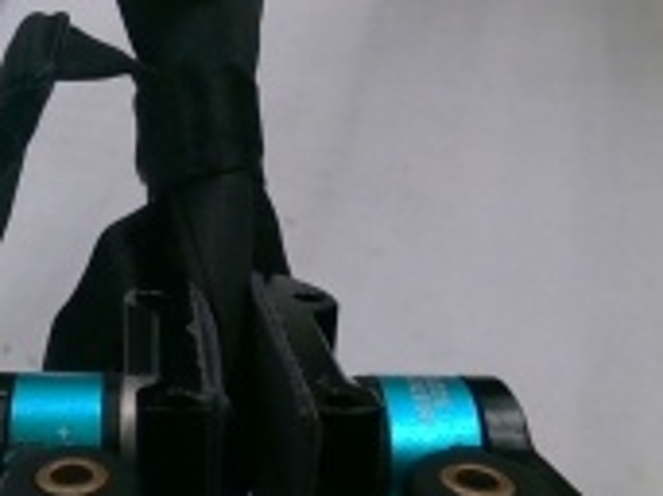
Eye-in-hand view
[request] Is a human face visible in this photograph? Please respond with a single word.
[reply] No
[request] Can you tell how far point x=568, y=63 is from the camera?
[reply] 0.383 meters
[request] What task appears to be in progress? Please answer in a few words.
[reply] Grasping a black fabric item
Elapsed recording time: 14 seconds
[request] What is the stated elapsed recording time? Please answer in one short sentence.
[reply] The elapsed recording time is 14 seconds.
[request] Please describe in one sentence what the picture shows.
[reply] A black gripper with bright blue cylindrical parts is positioned around a dark, fabric-like item against a plain, pale grey background.
[request] which one is more distant point x=79, y=25 or the point at x=199, y=114
[reply] point x=79, y=25
[request] Is the distance from the camera to point x=366, y=311 smaller than the distance from the camera to point x=397, y=87? (Y/N)
[reply] Y
[request] Camera distance of point x=401, y=172?
[reply] 0.314 meters
